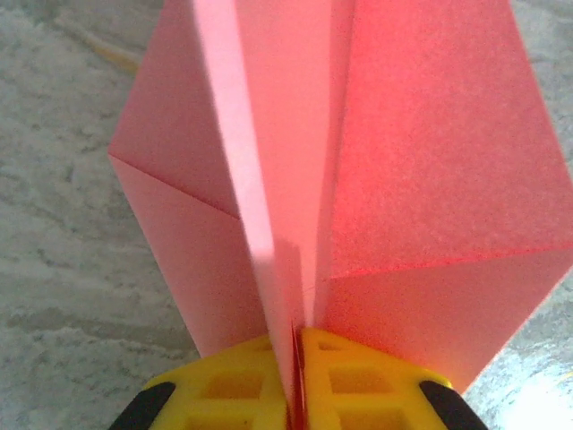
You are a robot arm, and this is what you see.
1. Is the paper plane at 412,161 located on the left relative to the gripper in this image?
No
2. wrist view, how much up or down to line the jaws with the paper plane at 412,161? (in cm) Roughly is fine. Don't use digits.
Up by five centimetres
